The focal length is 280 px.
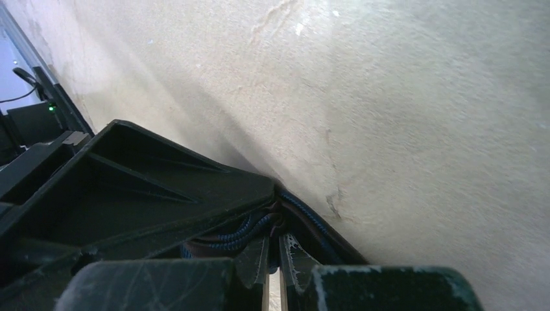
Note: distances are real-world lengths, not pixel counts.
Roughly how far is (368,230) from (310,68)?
0.070 m

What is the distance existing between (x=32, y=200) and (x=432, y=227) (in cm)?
13.4

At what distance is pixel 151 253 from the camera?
10.1cm

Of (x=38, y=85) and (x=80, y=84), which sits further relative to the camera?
(x=38, y=85)

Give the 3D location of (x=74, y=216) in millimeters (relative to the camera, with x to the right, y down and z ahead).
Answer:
(-77, 22, 104)

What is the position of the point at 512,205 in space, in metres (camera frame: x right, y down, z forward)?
(0.064, 0.013, 0.077)

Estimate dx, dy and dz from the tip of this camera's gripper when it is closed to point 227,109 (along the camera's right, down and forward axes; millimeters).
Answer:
(-26, -63, 6)

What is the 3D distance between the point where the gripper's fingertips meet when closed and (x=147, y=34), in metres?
0.148

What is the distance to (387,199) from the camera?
10.5 cm

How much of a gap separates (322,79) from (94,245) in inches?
3.86

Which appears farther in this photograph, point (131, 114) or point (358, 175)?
point (131, 114)

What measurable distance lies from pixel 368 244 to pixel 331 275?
0.291 ft

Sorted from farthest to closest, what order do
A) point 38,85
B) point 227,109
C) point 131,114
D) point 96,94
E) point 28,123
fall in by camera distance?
point 38,85, point 28,123, point 96,94, point 131,114, point 227,109

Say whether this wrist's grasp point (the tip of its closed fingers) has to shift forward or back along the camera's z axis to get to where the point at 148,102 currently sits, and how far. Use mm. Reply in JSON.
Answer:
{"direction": "forward", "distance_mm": 78}

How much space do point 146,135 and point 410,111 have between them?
0.364ft

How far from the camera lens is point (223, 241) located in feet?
0.443

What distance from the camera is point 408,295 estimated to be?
0.031 m

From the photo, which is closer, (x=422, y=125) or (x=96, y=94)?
(x=422, y=125)

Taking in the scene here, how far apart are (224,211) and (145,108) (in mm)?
154

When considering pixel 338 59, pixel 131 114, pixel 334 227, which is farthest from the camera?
pixel 131 114

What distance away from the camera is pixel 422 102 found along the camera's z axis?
83mm

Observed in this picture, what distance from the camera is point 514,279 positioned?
84 millimetres

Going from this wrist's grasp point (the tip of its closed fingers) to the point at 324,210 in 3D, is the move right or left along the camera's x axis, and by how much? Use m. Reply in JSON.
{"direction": "right", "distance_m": 0.023}

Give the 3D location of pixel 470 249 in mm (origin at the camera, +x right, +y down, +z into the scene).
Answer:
(62, 29, 90)

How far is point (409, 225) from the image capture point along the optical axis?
0.102 meters

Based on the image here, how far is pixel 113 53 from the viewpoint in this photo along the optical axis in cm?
23.5

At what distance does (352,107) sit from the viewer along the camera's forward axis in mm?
100
